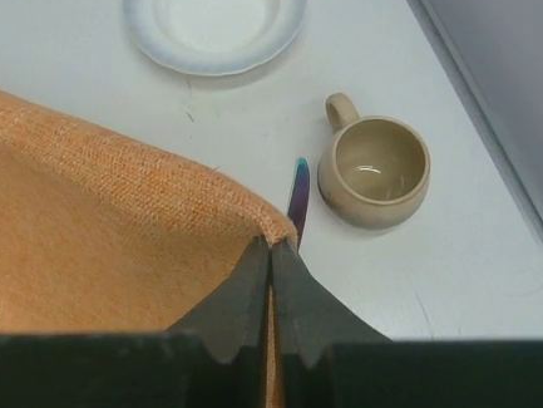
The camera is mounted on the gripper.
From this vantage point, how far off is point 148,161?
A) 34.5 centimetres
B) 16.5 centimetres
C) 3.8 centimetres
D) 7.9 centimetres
B) 16.5 centimetres
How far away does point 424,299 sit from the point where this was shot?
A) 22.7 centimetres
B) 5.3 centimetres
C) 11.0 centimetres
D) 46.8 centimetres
D) 46.8 centimetres
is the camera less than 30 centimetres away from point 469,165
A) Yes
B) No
B) No
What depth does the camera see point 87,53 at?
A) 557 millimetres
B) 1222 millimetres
A) 557 millimetres
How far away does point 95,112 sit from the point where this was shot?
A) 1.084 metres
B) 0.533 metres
B) 0.533 metres
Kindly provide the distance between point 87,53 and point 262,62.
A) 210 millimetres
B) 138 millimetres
A) 210 millimetres
